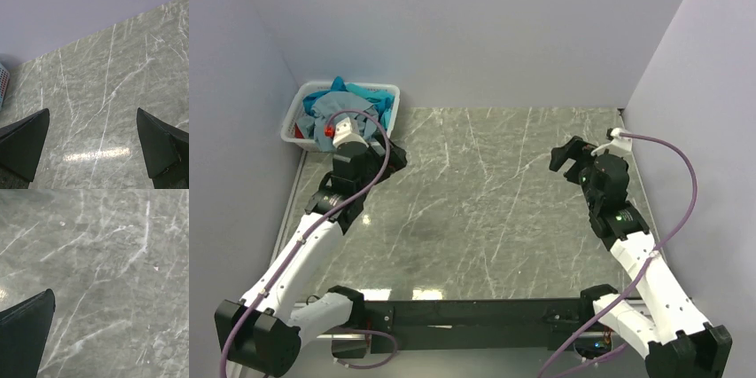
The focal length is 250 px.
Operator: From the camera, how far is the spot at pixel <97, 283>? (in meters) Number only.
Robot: 0.391
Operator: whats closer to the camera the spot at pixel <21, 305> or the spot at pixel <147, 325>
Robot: spot at pixel <21, 305>
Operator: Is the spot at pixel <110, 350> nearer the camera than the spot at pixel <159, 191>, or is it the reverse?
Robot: spot at pixel <110, 350>
